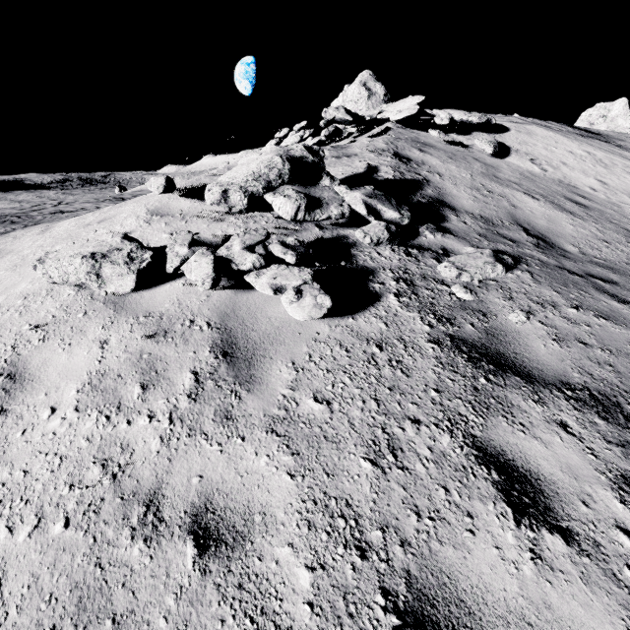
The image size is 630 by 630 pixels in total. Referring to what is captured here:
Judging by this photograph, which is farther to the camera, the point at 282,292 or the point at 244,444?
the point at 282,292

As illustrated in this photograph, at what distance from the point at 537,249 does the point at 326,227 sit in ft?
11.7

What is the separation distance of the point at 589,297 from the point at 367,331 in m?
3.06

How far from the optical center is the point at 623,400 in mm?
2723

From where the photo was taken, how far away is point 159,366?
9.35 feet

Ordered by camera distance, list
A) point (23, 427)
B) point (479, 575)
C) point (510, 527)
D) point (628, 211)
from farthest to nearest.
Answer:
1. point (628, 211)
2. point (23, 427)
3. point (510, 527)
4. point (479, 575)

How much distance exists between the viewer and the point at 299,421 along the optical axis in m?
2.43

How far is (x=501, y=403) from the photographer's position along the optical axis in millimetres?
2643

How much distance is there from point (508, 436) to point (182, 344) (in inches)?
114

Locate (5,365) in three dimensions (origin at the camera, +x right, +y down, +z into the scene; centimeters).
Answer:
(-288, 47, 293)

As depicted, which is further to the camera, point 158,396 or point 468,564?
point 158,396

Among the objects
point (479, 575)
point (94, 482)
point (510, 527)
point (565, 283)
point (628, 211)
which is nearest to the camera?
point (479, 575)

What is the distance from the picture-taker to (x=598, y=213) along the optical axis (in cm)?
724

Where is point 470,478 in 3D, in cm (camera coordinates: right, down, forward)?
(106, 112, 216)

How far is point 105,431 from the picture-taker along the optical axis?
240 centimetres

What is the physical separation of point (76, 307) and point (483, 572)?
4.30 metres

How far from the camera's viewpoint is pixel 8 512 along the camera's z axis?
79.3 inches

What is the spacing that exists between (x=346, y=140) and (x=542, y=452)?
13.0m

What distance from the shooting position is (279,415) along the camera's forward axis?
2457 mm

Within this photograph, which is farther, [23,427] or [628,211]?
[628,211]

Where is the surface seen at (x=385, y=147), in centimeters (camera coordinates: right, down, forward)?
(186, -444, 834)

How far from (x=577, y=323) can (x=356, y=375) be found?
2674 mm

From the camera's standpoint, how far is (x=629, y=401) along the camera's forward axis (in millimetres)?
2719
